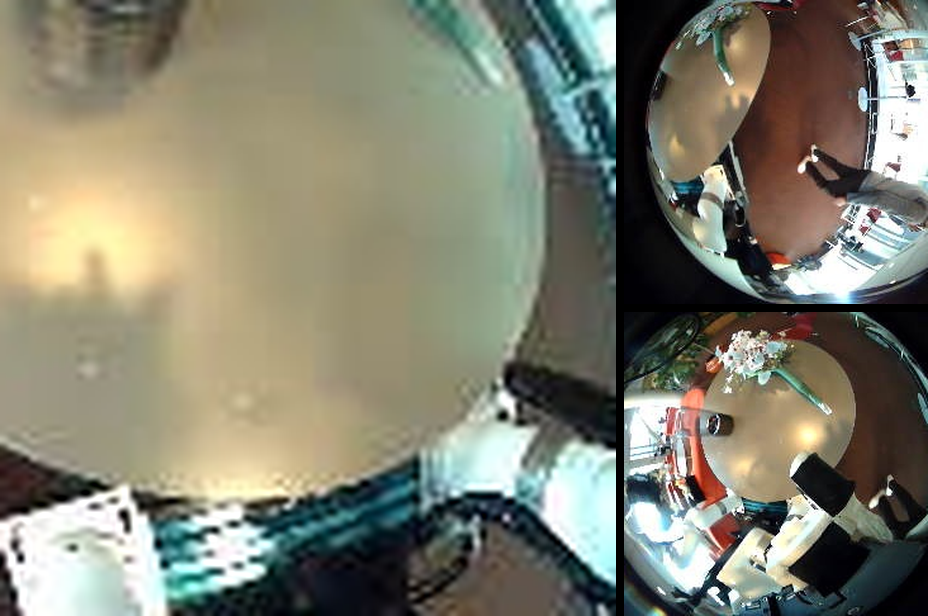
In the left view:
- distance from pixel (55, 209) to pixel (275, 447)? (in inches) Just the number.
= 9.4
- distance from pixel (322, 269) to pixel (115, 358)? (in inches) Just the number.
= 7.0
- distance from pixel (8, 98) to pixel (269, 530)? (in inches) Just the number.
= 17.4
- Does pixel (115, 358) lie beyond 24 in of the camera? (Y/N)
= N
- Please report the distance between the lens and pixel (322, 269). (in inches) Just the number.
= 15.4
